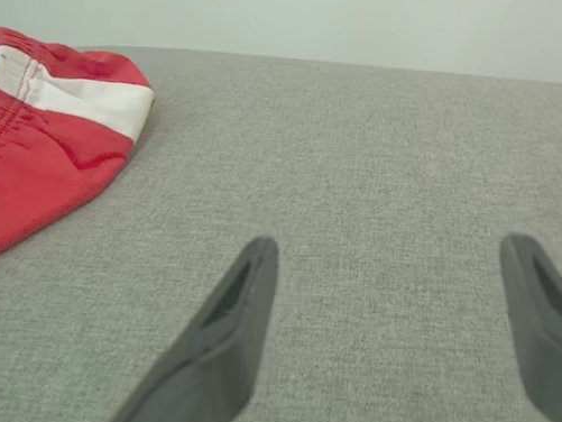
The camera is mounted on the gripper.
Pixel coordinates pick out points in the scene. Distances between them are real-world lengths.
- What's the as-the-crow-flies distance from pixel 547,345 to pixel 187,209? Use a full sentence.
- The straight-line distance between pixel 547,345 and pixel 187,209 is 20.7cm.
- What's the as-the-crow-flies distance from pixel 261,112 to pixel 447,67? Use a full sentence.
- The straight-line distance between pixel 261,112 and pixel 447,67 is 31.6cm.
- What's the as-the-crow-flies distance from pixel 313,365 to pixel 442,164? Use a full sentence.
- The straight-line distance between pixel 313,365 and pixel 442,164 is 14.3cm.
